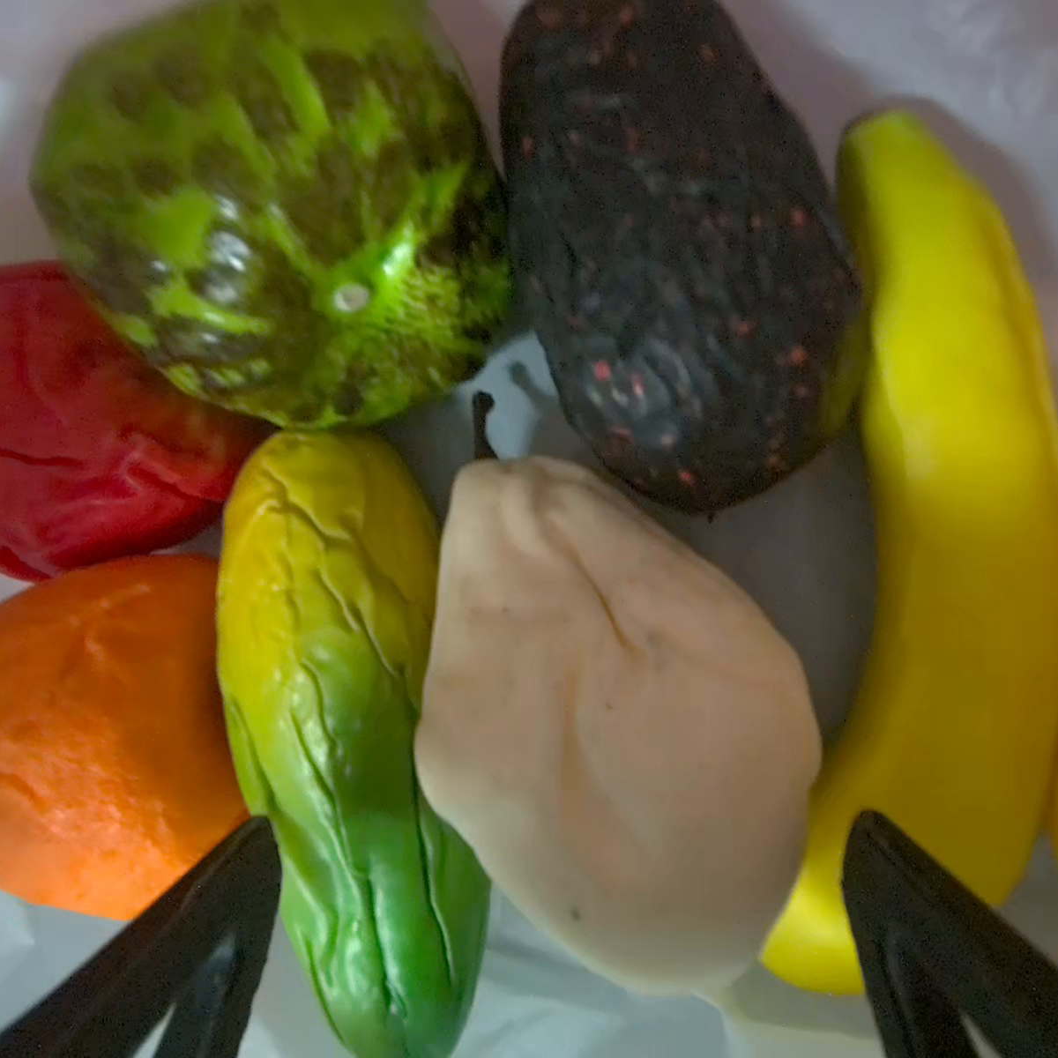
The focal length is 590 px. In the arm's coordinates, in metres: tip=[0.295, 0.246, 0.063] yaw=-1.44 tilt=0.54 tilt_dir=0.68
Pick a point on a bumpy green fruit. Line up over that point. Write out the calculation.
Bumpy green fruit: at (272, 200)
Spot straight below the gripper: (556, 858)
Error right in the picture ≈ -0.040 m
Error up in the picture ≈ 0.095 m
Picture right, in the arm's axes = (cos(yaw), sin(yaw)) = (cos(-1.44), sin(-1.44)) = (0.130, -0.991)
Picture up, in the arm's axes = (-sin(yaw), cos(yaw)) = (0.991, 0.130)
Move = error right · picture right + error up · picture up = -0.040 · (0.130, -0.991) + 0.095 · (0.991, 0.130) = (0.089, 0.052) m
Goal = tip + move = (0.295, 0.246) + (0.089, 0.052) = (0.384, 0.298) m
Length of the move = √(0.089² + 0.052²) = 0.103 m
Lined up already (within 0.02 m)? 0.103 ≥ 0.02, so no
